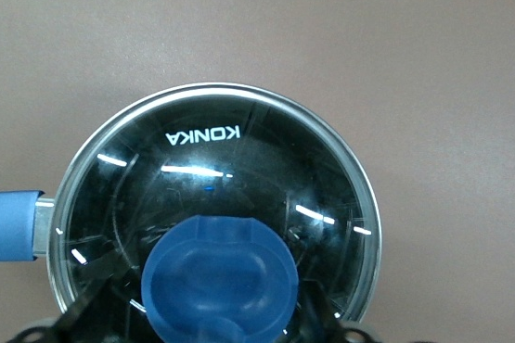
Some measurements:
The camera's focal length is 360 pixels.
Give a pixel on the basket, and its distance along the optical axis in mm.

I'd need a view that shows the basket, and this one doesn't.

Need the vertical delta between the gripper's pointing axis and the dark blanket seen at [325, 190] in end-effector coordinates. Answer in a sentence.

I can't answer that: there isn't a dark blanket in the photo.

